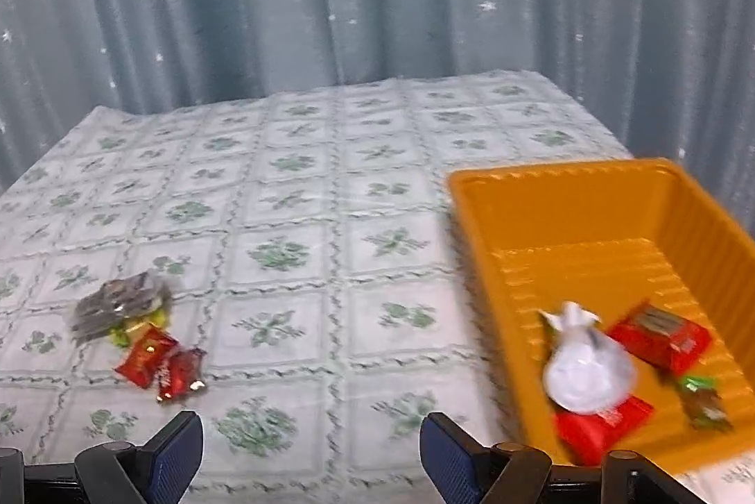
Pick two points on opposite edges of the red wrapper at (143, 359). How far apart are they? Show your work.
True size ~ 4.3 cm
Opposite edges: (129, 381), (163, 332)
Size in the image = sqrt((163 - 129)**2 + (381 - 332)**2) = 60 px
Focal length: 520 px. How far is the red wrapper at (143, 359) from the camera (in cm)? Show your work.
Distance from the camera = focal length * true size / size in the image = 520 * 4.3 / 60 = 37.3 cm
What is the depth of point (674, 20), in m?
0.645
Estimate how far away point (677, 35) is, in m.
0.654
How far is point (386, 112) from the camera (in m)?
0.647
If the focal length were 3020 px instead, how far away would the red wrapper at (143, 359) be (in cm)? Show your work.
Distance from the camera = focal length * true size / size in the image = 3020 * 4.3 / 60 = 216.4 cm
